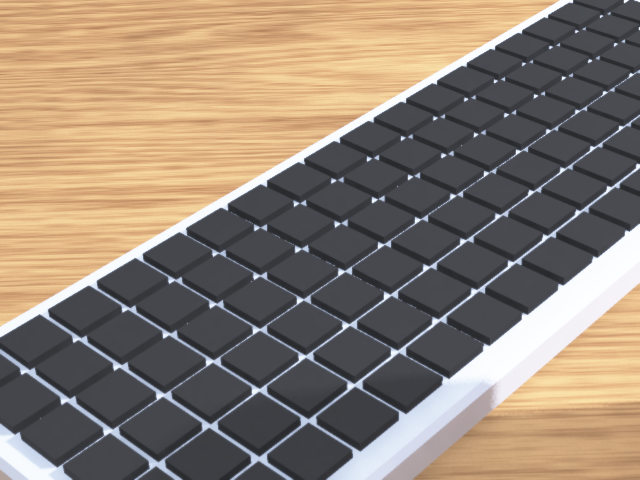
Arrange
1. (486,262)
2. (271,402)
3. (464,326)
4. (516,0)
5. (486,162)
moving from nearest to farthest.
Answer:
1. (271,402)
2. (464,326)
3. (486,262)
4. (486,162)
5. (516,0)

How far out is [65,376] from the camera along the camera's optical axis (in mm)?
360

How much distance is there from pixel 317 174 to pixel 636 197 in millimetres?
109

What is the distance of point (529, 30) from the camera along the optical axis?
1.737 feet

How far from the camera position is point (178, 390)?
0.35m

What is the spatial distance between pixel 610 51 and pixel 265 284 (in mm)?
201

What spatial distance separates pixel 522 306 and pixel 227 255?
0.318 feet

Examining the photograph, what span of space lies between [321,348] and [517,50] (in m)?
0.20

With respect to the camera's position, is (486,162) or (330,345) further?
(486,162)

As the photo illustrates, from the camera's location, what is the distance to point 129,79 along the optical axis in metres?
0.54

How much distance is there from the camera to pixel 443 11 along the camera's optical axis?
587 mm

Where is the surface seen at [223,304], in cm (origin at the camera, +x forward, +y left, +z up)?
(38.7, 3.0, -2.0)

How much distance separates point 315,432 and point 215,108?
215 mm

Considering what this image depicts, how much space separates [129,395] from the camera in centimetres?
35.3

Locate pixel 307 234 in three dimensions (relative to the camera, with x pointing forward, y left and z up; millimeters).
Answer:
(413, 4, 2)

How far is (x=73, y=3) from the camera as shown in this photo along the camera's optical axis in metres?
0.61

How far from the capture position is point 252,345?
368 mm

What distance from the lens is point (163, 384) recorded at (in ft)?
1.17

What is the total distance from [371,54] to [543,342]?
0.22 metres

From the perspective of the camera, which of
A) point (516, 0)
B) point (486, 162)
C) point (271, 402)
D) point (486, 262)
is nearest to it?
point (271, 402)

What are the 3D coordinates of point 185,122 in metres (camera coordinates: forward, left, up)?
(0.511, 0.055, 0.048)

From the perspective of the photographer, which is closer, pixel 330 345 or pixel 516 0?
pixel 330 345

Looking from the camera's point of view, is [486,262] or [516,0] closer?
[486,262]
